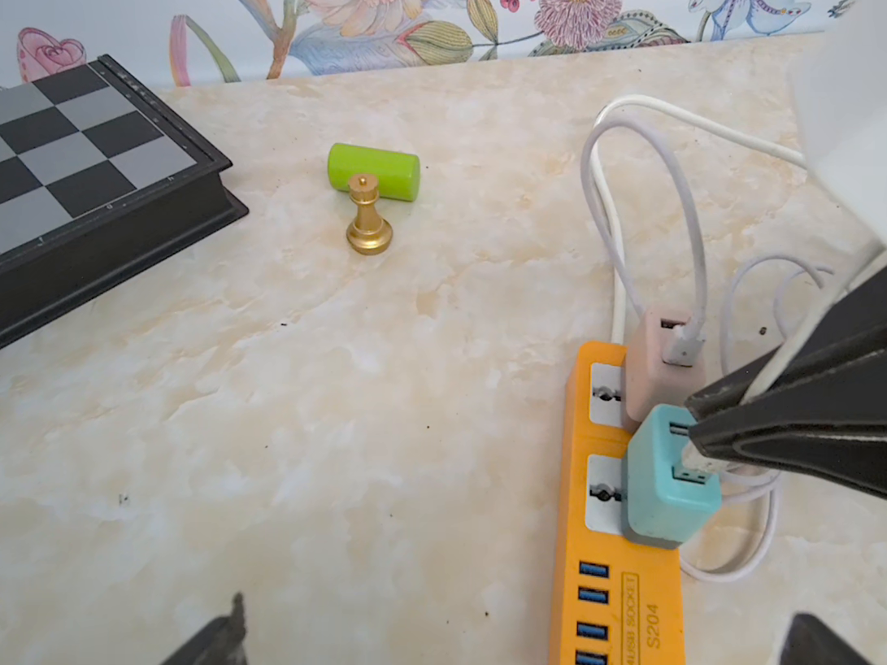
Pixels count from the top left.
Input: Which way, left or right, is the correct direction to pan the camera to centre the orange power strip?
Output: right
Input: If the gripper slid straight sideways into the teal adapter, which side of the teal adapter, as the camera sees it, would take the hit, left or right?
Output: left
Input: If you stood where the camera is, facing the same way, which way, right or left, would you turn your head to look straight at the teal adapter?
Output: right
